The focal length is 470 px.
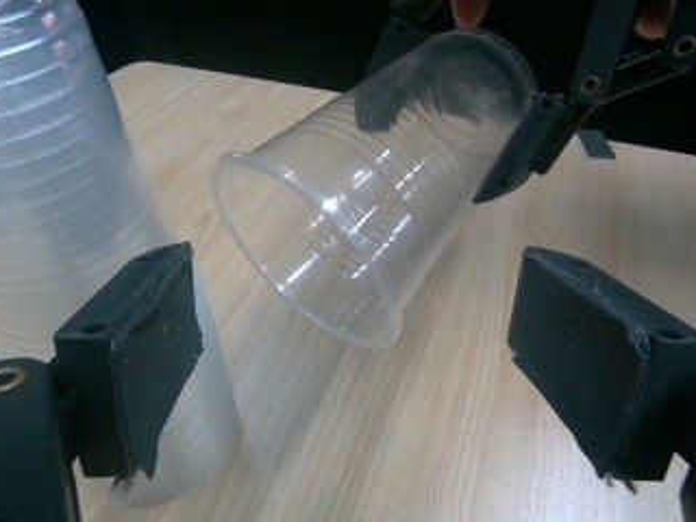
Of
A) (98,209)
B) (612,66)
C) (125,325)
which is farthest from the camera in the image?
(612,66)

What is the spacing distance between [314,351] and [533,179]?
0.764 ft

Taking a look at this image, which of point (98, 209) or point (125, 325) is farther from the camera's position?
point (98, 209)

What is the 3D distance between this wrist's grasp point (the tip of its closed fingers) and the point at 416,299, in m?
0.175

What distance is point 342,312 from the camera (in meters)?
0.154

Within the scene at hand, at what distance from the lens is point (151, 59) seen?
1.393m

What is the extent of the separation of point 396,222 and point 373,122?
28mm

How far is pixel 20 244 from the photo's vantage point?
106 millimetres

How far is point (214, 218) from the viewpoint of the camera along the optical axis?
336 millimetres

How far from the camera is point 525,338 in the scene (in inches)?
3.93

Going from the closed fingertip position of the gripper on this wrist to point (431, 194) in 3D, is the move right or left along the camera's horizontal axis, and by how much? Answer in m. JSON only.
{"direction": "right", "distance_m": 0.022}

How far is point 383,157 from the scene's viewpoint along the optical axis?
0.400ft

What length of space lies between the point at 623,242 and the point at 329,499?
0.255 meters

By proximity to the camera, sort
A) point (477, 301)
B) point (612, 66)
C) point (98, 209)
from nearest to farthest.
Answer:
point (98, 209), point (612, 66), point (477, 301)

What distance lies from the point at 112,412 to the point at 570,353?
3.01 inches

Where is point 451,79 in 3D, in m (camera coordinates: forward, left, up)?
(0.144, -0.031, 0.054)

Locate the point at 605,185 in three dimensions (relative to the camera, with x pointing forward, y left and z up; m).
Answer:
(0.375, -0.196, 0.057)

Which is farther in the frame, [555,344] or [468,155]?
[468,155]

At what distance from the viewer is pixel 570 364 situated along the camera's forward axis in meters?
0.086

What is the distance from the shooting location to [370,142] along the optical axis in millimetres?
122

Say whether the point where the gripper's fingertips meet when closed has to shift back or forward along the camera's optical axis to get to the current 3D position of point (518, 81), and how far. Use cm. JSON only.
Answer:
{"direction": "forward", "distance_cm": 3.9}

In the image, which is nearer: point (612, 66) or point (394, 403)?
point (612, 66)

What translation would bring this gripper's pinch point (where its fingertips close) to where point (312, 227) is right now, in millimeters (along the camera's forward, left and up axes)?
(44, 13, 19)

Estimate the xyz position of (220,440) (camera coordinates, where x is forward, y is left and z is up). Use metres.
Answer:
(0.199, 0.055, -0.077)

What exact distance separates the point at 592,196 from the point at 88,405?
1.233ft

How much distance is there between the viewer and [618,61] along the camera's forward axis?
13.9cm

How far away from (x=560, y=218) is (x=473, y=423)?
0.595ft
